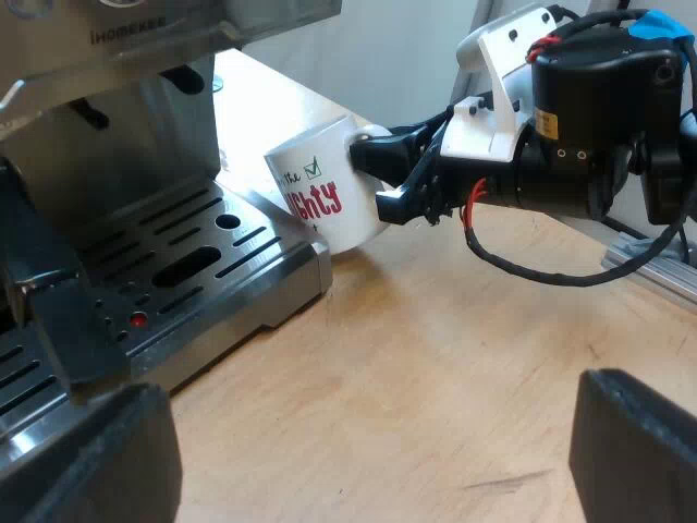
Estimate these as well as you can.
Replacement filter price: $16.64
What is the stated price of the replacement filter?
The replacement filter is priced at $16.64.

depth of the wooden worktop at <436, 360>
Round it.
Seen from the camera, the wooden worktop at <436, 360> lies at a depth of 51 centimetres.

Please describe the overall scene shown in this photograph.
A black and white robotic arm grips a white mug with printed lettering and holds it tilted above a light wooden surface. A metallic coffee machine with a slotted drip tray stands on the left. Two dark gripper fingers are visible in the lower corners of the view.

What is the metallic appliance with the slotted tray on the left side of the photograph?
It is an espresso coffee machine.

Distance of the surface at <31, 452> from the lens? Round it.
The surface at <31, 452> lies at roughly 34 centimetres from the camera.

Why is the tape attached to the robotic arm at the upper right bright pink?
The tape is blue, not pink.

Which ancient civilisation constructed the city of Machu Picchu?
The Inca civilisation

